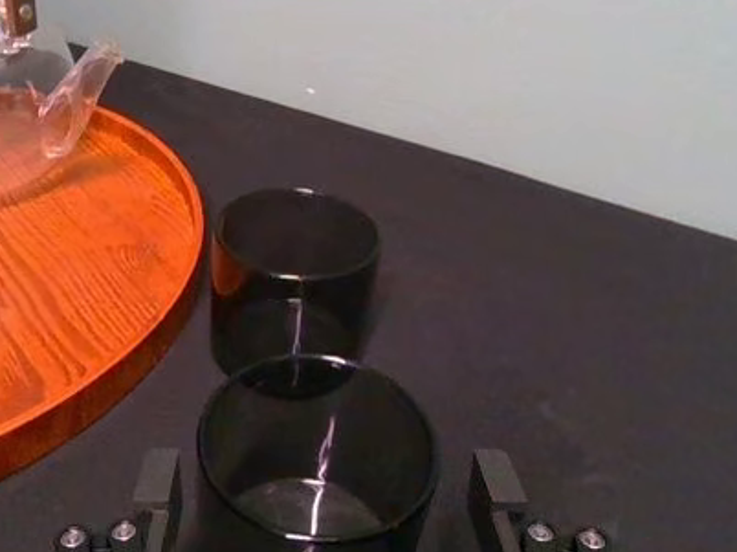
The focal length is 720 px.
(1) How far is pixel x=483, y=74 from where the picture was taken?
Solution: 0.46 meters
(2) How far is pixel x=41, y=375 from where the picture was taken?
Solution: 0.27 meters
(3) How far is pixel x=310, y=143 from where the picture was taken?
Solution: 0.47 meters
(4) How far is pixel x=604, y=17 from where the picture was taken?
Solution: 0.42 meters
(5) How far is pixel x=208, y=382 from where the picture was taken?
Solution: 0.28 meters
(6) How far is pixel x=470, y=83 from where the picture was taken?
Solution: 0.47 meters
